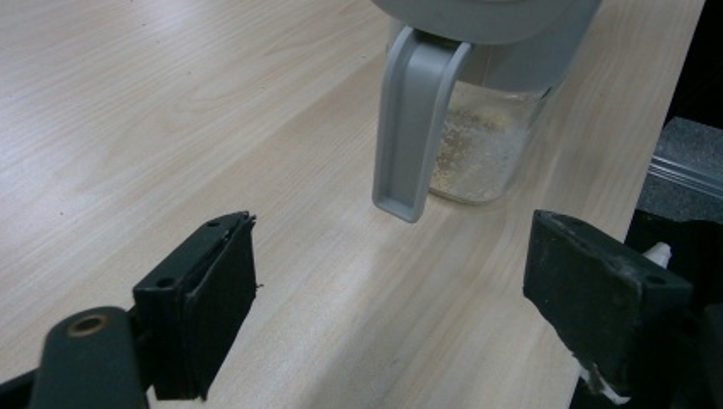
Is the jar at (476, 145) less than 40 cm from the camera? Yes
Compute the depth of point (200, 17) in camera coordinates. Approximately 32.7 cm
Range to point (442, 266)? Approximately 17.1 cm
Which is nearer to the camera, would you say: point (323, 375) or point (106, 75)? Point (323, 375)
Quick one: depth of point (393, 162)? Approximately 14.2 cm
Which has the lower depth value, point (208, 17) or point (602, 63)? Point (602, 63)
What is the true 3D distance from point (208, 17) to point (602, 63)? Approximately 32.8 cm
